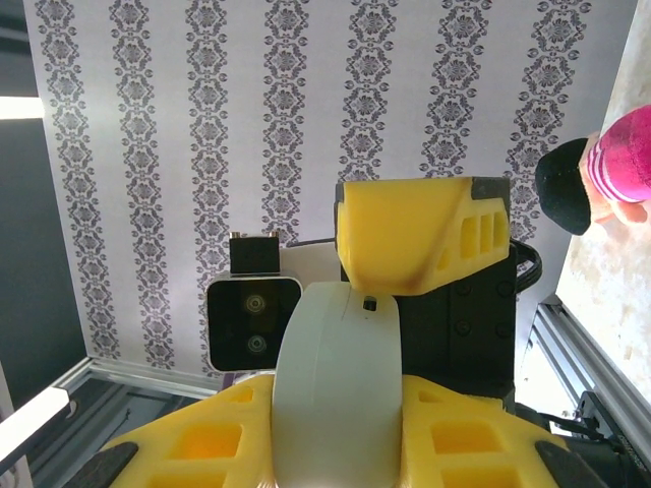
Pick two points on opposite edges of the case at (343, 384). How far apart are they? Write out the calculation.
Physical span ~ 2.6 cm
Edge pixels: (274, 384), (402, 384)
Span in the image = 402 - 274 = 128 px
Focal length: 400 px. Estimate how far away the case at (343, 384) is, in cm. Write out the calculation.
Distance from the camera = focal length * physical span / span in the image = 400 * 2.6 / 128 = 8.1 cm
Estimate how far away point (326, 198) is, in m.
0.707
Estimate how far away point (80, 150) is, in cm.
74.8
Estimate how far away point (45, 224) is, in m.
2.302
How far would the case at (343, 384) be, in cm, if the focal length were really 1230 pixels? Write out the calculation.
Distance from the camera = focal length * physical span / span in the image = 1230 * 2.6 / 128 = 25.0 cm
